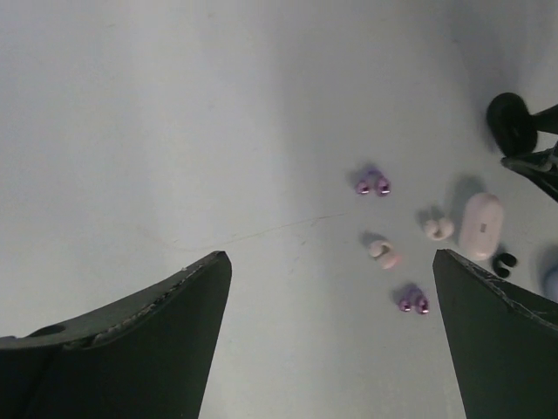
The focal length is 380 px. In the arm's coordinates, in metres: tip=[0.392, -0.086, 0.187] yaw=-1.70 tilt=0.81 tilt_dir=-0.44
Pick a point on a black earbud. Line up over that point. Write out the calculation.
Black earbud: at (505, 259)
Spot straight below the gripper: (271, 210)
Gap right in the image ≈ 0.242 m
Gap up in the image ≈ -0.062 m
Image right, in the arm's axes = (cos(yaw), sin(yaw)) = (cos(-1.70), sin(-1.70)) = (-0.129, -0.992)
Image up, in the arm's axes = (-sin(yaw), cos(yaw)) = (0.992, -0.129)
Move = gap right × image right + gap up × image up = 0.242 × (-0.129, -0.992) + (-0.062) × (0.992, -0.129) = (-0.093, -0.232) m
Goal = tip + move = (0.392, -0.086) + (-0.093, -0.232) = (0.299, -0.318) m
Distance to move = √((-0.093)² + (-0.232)²) = 0.250 m
Lined up already (within 0.02 m)? 0.250 ≥ 0.02, so no
